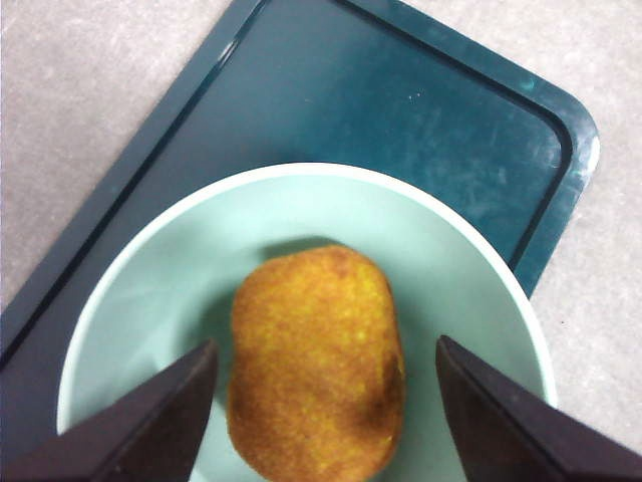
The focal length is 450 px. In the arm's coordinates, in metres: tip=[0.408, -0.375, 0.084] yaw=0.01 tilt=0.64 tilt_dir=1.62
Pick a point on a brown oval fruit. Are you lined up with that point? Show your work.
Brown oval fruit: at (316, 367)
Spot straight below the gripper: (332, 351)
Gap right in the image ≈ -0.005 m
Gap up in the image ≈ -0.004 m
Image right, in the arm's axes = (cos(yaw), sin(yaw)) = (cos(0.01), sin(0.01)) = (1.000, 0.010)
Image up, in the arm's axes = (-sin(yaw), cos(yaw)) = (-0.010, 1.000)
Move = gap right · image right + gap up · image up = -0.005 · (1.000, 0.010) + (-0.004) · (-0.010, 1.000) = (-0.005, -0.004) m
Goal = tip + move = (0.408, -0.375) + (-0.005, -0.004) = (0.403, -0.379) m
Length of the move = √((-0.005)² + (-0.004)²) = 0.006 m
Lined up (within 0.02 m)? 0.006 < 0.02, so yes
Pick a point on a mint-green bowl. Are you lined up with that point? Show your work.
Mint-green bowl: at (451, 272)
Spot straight below the gripper: (332, 351)
Gap right in the image ≈ 0.034 m
Gap up in the image ≈ 0.023 m
Image right, in the arm's axes = (cos(yaw), sin(yaw)) = (cos(0.01), sin(0.01)) = (1.000, 0.010)
Image up, in the arm's axes = (-sin(yaw), cos(yaw)) = (-0.010, 1.000)
Move = gap right · image right + gap up · image up = 0.034 · (1.000, 0.010) + 0.023 · (-0.010, 1.000) = (0.034, 0.023) m
Goal = tip + move = (0.408, -0.375) + (0.034, 0.023) = (0.442, -0.352) m
Length of the move = √(0.034² + 0.023²) = 0.041 m
Lined up (within 0.02 m)? 0.041 ≥ 0.02, so no
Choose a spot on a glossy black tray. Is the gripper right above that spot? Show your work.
Glossy black tray: at (401, 100)
Spot straight below the gripper: (332, 351)
Gap right in the image ≈ 0.029 m
Gap up in the image ≈ 0.105 m
Image right, in the arm's axes = (cos(yaw), sin(yaw)) = (cos(0.01), sin(0.01)) = (1.000, 0.010)
Image up, in the arm's axes = (-sin(yaw), cos(yaw)) = (-0.010, 1.000)
Move = gap right · image right + gap up · image up = 0.029 · (1.000, 0.010) + 0.105 · (-0.010, 1.000) = (0.028, 0.105) m
Goal = tip + move = (0.408, -0.375) + (0.028, 0.105) = (0.436, -0.270) m
Length of the move = √(0.028² + 0.105²) = 0.109 m
Lined up (within 0.02 m)? 0.109 ≥ 0.02, so no
